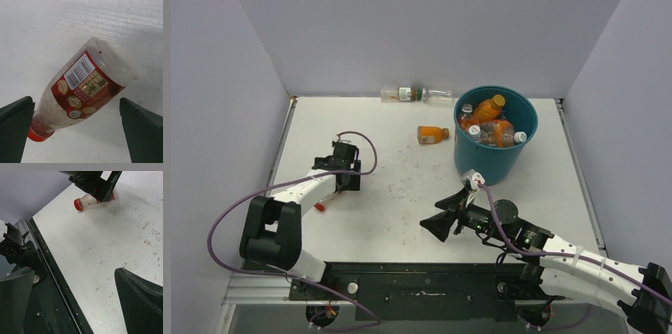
end effector tip to the red-capped bottle at (x=86, y=202) distance: 15 inches.
